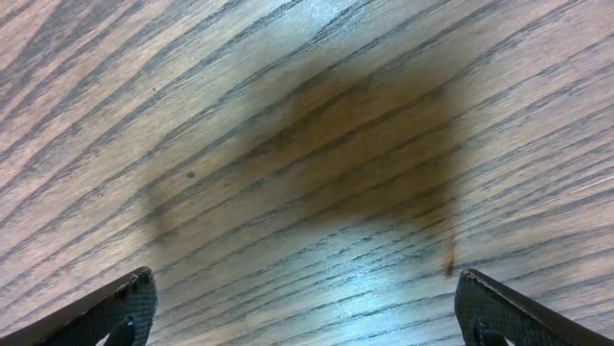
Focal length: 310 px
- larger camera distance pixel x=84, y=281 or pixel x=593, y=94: Pixel x=84, y=281.
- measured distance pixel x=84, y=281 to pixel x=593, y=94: 17.7 cm.
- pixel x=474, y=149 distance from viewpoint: 9.1 cm.
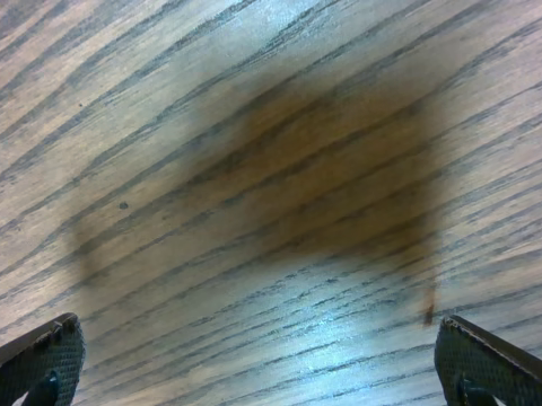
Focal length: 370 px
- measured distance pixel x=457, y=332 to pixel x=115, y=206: 9.3 cm.
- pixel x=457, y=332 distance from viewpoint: 8.7 cm.
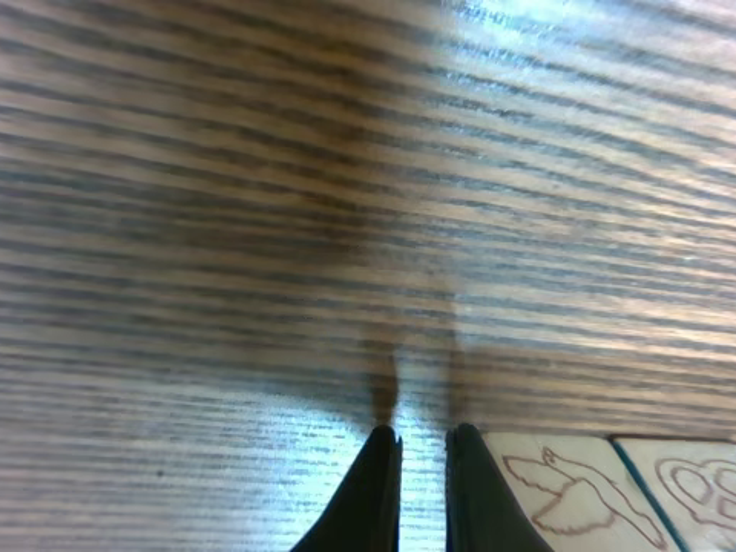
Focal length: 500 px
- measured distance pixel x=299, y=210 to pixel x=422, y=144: 2.2 cm.
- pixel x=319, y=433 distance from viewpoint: 10.0 cm.
